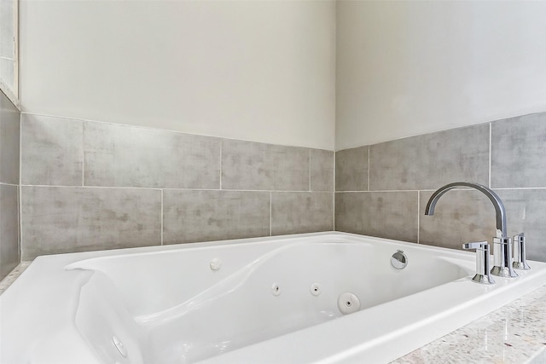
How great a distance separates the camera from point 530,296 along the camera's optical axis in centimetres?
67

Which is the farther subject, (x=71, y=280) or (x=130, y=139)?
(x=130, y=139)

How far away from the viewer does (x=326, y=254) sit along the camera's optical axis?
1352 millimetres

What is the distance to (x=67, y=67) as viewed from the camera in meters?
1.09

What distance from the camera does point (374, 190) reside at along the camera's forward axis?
1.55 metres

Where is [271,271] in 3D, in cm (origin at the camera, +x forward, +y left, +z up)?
(124, 1, -39)

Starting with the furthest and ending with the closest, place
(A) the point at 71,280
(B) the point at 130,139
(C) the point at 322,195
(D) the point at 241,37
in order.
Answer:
1. (C) the point at 322,195
2. (D) the point at 241,37
3. (B) the point at 130,139
4. (A) the point at 71,280

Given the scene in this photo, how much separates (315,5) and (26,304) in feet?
6.30

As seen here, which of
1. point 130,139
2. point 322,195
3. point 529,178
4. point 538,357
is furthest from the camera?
point 322,195

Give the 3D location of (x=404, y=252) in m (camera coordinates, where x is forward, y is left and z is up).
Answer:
(1.17, -0.54, -0.29)

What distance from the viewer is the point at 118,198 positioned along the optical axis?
46.1 inches

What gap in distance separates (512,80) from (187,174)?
4.42 feet

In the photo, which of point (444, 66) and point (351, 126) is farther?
point (351, 126)

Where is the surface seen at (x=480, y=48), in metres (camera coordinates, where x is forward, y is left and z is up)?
(1.12, -0.82, 0.53)

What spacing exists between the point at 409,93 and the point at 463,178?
49cm

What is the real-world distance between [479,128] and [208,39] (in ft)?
4.09

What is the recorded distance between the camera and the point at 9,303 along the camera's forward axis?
520 millimetres

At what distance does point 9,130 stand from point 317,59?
1.52 metres

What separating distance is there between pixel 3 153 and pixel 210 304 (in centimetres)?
81

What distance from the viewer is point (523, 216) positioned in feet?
3.29

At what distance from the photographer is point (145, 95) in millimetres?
1229

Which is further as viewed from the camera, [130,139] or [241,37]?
[241,37]

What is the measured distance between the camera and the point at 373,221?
154cm
